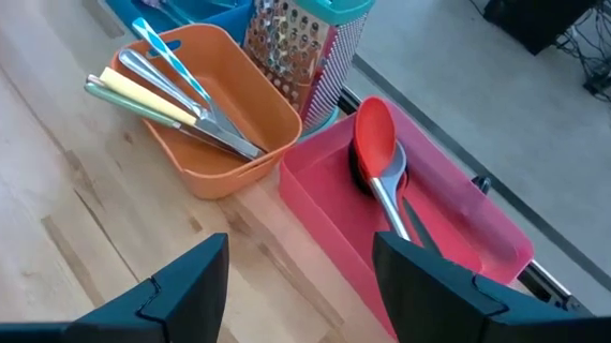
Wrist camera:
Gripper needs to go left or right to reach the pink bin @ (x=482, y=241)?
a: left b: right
b
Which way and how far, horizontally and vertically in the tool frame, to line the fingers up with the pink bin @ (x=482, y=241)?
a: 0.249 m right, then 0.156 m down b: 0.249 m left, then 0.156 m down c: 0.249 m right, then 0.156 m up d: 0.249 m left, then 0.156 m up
a
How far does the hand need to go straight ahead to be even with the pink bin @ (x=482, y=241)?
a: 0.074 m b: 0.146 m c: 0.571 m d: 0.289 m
d
